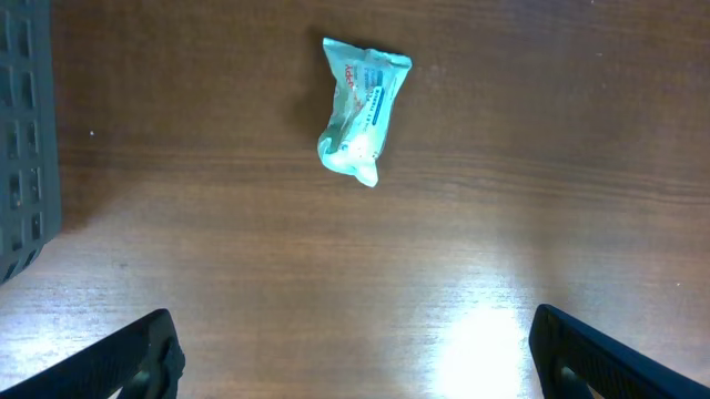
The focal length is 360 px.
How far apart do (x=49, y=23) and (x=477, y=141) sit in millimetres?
410

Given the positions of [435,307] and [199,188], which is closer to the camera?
[199,188]

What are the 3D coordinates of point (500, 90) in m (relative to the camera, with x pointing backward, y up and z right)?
(-0.371, 0.114, 0.150)

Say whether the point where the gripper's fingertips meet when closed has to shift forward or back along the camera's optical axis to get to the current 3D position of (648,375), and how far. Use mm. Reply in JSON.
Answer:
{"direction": "back", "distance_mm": 35}

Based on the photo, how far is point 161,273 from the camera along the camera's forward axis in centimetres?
35.9

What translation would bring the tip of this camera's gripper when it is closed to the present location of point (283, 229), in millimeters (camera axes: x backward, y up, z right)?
(-272, 4, -73)

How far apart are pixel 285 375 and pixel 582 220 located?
0.379 m

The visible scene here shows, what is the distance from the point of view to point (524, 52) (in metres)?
0.367

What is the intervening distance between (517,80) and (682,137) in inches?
8.52

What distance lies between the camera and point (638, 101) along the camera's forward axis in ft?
1.289

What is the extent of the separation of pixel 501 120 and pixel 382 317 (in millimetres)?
248

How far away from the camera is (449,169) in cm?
37.9

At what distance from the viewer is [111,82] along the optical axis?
0.324 meters

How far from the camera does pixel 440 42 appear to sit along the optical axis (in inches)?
13.98

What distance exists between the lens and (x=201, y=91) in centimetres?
33.5

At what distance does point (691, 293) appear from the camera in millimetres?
448

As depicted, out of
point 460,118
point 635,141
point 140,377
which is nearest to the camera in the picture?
point 140,377

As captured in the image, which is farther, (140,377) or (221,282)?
(221,282)

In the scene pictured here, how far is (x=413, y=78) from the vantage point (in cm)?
35.8

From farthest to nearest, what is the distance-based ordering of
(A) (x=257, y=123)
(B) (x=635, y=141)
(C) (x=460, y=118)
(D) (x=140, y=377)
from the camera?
(B) (x=635, y=141), (C) (x=460, y=118), (A) (x=257, y=123), (D) (x=140, y=377)

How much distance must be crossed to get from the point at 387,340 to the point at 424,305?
5.8 cm

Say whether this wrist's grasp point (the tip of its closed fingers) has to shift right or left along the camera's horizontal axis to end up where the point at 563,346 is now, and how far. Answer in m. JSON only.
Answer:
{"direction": "right", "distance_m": 0.048}

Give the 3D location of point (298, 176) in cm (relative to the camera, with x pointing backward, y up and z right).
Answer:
(-36.0, 2.4, -5.7)

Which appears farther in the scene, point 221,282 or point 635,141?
point 635,141

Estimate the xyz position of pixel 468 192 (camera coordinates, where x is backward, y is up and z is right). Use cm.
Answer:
(-38.6, 0.9, 12.1)

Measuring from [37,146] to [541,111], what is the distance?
1.560ft

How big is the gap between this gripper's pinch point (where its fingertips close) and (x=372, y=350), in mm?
338
